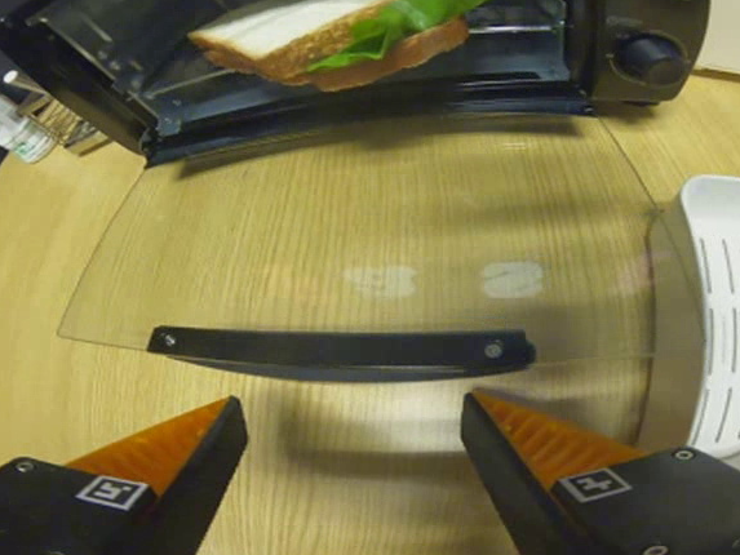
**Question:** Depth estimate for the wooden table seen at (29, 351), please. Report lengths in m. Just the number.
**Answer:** 0.264

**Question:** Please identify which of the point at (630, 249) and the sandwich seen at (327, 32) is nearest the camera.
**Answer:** sandwich seen at (327, 32)

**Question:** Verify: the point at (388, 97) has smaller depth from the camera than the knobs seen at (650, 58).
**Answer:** no

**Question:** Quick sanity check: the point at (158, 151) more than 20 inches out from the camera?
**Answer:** no

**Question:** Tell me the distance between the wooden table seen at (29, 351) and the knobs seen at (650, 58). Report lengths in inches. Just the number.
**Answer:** 18.6

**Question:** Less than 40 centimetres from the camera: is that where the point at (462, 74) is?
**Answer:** yes

